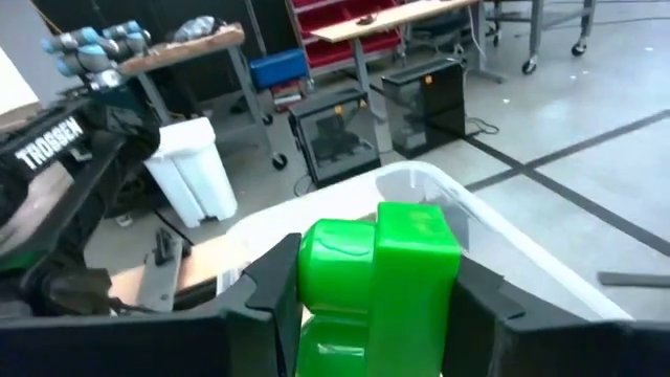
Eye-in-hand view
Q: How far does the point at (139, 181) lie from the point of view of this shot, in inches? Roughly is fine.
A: 93
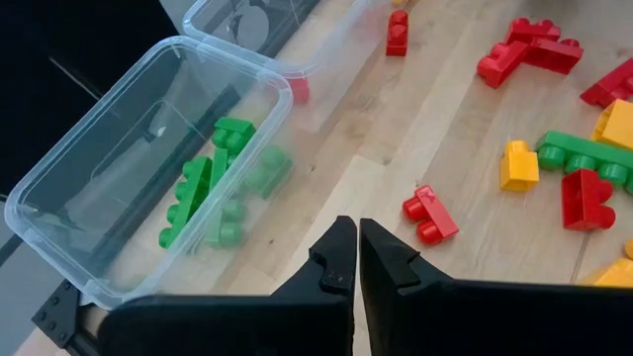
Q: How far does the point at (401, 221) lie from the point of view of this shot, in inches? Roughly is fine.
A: 15
